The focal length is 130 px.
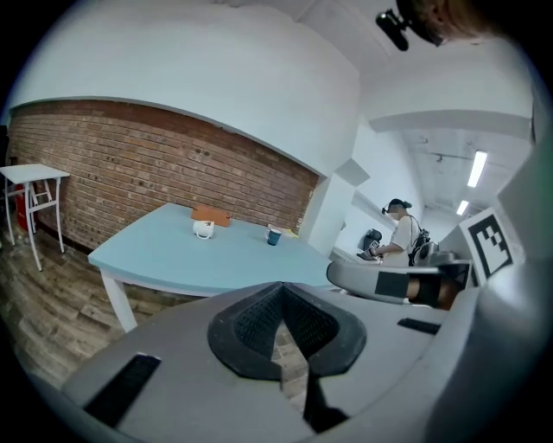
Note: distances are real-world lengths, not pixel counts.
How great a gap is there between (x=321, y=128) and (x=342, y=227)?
3.729 ft

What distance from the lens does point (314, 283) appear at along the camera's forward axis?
20.94 inches

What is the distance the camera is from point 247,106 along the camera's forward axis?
73.8 centimetres

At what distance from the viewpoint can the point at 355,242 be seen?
192.8 centimetres

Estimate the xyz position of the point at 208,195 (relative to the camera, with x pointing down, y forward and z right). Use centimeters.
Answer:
(-18.9, 93.8, -53.9)

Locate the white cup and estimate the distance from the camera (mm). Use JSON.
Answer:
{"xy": [204, 228], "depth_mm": 553}

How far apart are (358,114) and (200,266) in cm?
172.1

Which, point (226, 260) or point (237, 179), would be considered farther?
point (237, 179)

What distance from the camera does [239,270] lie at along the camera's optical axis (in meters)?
0.451

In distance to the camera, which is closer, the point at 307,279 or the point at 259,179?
the point at 307,279

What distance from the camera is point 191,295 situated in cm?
30.7

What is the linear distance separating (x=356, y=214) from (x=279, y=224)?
1.247 meters

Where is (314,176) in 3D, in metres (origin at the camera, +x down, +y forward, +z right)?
(-0.443, 1.270, 0.372)

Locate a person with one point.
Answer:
(402,229)

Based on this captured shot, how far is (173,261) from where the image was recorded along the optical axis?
1.122 feet

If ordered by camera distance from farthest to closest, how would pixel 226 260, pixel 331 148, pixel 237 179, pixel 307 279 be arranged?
pixel 331 148, pixel 237 179, pixel 307 279, pixel 226 260

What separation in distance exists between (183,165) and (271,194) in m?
0.749

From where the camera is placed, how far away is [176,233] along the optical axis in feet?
1.648

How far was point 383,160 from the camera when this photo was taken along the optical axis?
1.483 m
